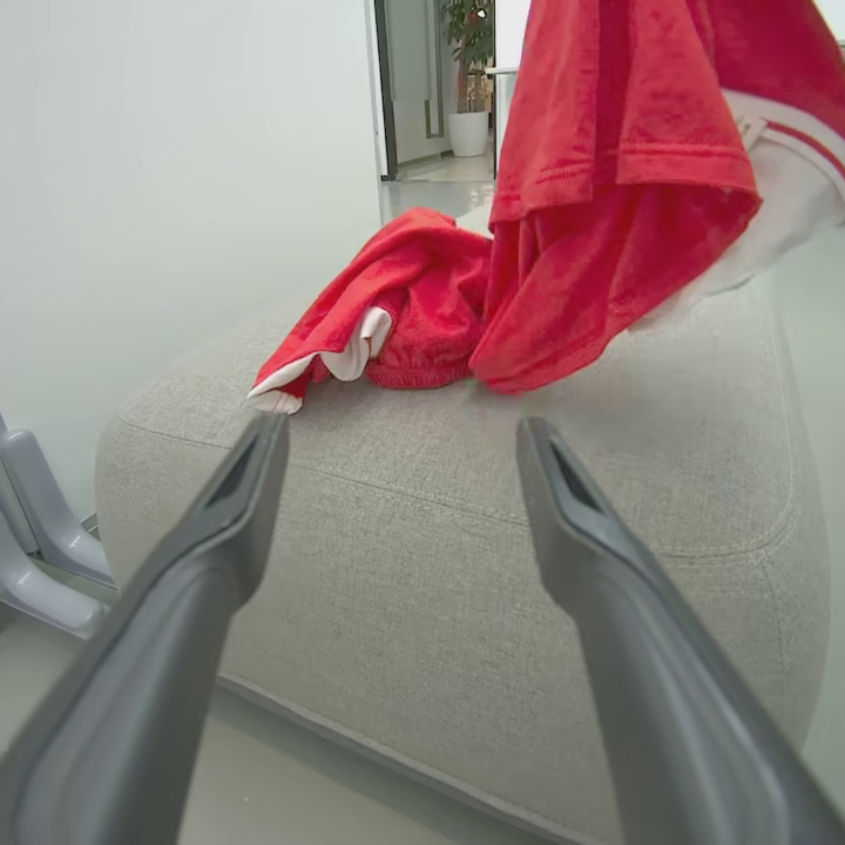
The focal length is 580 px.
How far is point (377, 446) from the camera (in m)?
0.375
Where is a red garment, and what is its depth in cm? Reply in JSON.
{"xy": [636, 174], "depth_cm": 24.3}
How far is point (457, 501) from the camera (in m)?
0.337
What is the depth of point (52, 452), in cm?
71.0
